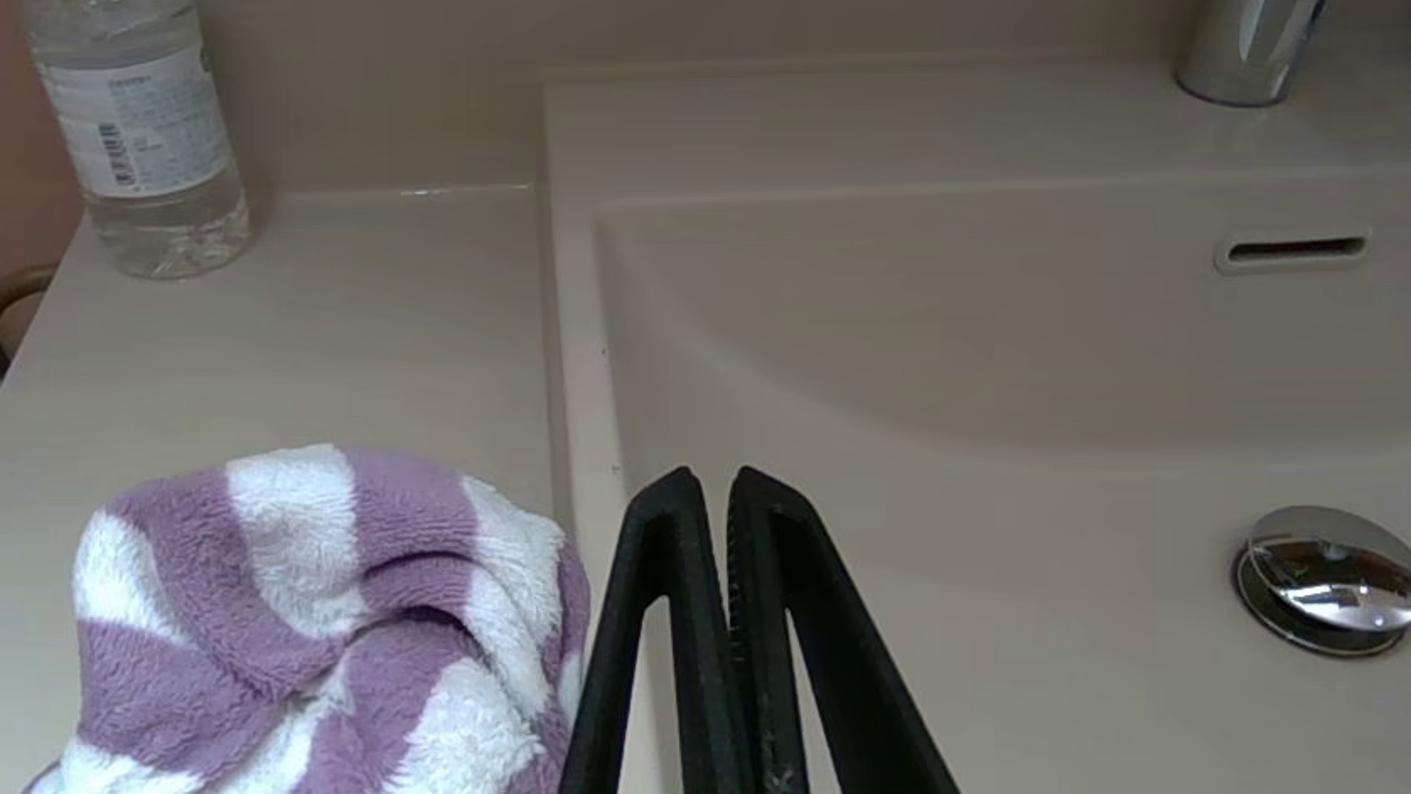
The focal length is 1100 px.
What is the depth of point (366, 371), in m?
0.433
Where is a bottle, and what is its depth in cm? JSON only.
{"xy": [112, 14], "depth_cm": 39.6}
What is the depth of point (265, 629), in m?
0.236
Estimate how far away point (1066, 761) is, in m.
0.355
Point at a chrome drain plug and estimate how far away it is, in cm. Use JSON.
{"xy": [1332, 582], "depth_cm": 40.5}
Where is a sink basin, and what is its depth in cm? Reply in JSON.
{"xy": [1078, 312], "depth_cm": 44.6}
